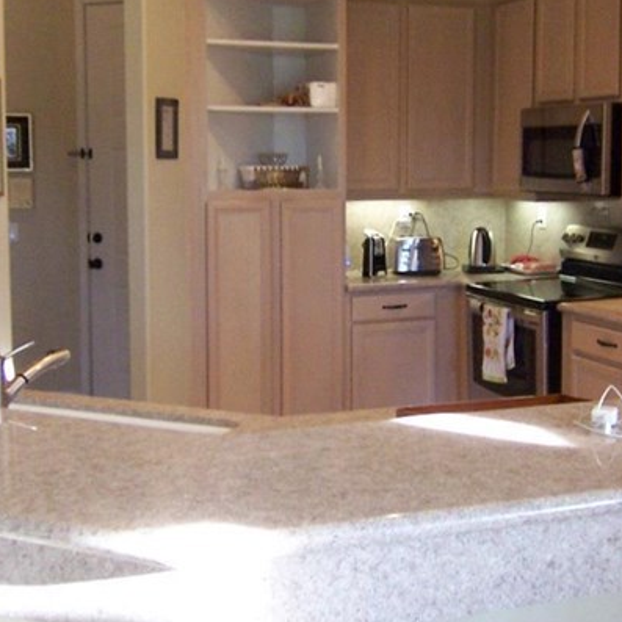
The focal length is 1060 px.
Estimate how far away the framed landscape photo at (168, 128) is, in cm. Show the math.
Edge pixels: (167, 97), (167, 160)
Real size ≈ 28.8 cm
Size in pixels = 160 − 97 = 63 px
Distance from the camera = focal length × real size ÷ size in pixels = 1060 × 28.8 ÷ 63 = 484.6 cm
